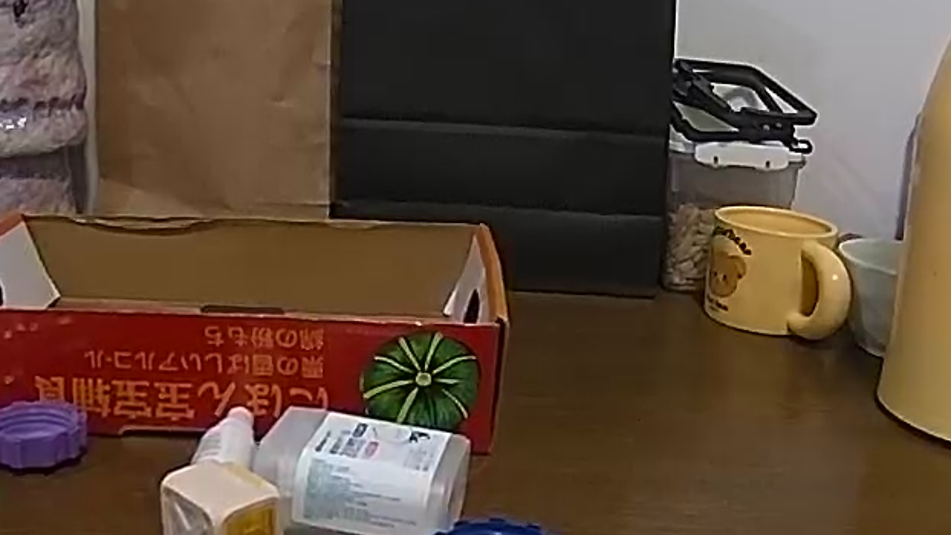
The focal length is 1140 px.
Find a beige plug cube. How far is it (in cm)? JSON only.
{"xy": [225, 526], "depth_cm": 42.8}
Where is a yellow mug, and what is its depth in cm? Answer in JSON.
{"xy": [772, 269], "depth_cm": 76.8}
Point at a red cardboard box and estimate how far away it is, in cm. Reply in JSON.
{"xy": [193, 366], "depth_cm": 56.6}
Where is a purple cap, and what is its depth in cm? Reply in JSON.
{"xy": [32, 437], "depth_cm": 53.2}
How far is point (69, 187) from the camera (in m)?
0.937
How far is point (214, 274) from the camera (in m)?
0.783
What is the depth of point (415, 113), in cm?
84.4
